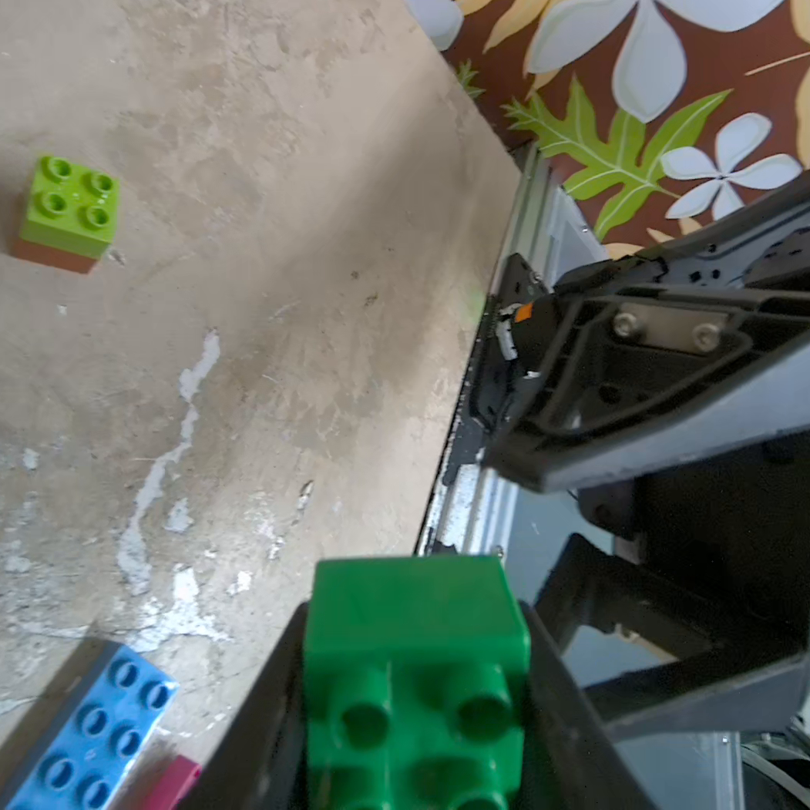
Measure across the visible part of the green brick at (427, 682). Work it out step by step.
Real span ≈ 3.1 cm
Edges: (304, 682), (525, 682)
Span in the image = 525 − 304 = 221 px
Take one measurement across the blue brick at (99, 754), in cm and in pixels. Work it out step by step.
Real span ≈ 3.3 cm
Edges: (54, 722), (126, 773)
Span in the image = √((126 − 54)² + (773 − 722)²) = 88 px
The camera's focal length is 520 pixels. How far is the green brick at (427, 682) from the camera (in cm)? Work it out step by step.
Depth = focal length × real span ÷ span in the image = 520 × 3.1 ÷ 221 = 7.3 cm
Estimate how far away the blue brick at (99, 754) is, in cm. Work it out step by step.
Depth = focal length × real span ÷ span in the image = 520 × 3.3 ÷ 88 = 19.5 cm
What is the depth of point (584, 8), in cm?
56.3
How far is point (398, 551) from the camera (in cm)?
35.3
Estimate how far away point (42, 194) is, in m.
0.213
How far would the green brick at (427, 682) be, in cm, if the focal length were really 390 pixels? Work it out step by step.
Depth = focal length × real span ÷ span in the image = 390 × 3.1 ÷ 221 = 5.5 cm
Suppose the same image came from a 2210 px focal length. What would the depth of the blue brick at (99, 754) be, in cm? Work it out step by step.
Depth = focal length × real span ÷ span in the image = 2210 × 3.3 ÷ 88 = 82.9 cm
